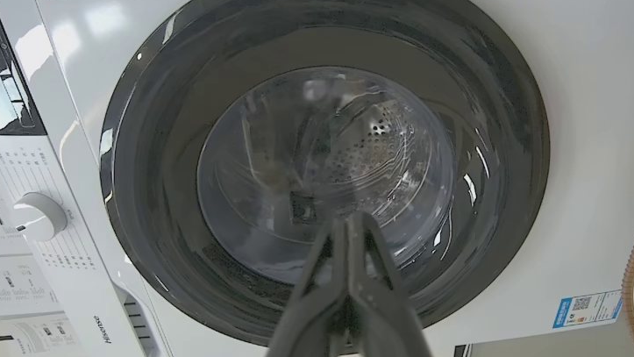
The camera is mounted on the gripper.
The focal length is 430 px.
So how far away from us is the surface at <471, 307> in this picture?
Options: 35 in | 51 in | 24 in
24 in
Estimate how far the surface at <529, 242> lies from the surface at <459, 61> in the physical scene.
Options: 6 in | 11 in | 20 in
11 in
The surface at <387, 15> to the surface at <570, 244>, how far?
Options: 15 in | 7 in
15 in
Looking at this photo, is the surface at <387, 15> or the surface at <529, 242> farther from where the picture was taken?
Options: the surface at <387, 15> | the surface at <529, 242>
the surface at <529, 242>
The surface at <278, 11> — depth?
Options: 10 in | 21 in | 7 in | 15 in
15 in
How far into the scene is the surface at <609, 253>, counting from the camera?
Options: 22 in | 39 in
22 in
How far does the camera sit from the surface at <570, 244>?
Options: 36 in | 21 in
21 in
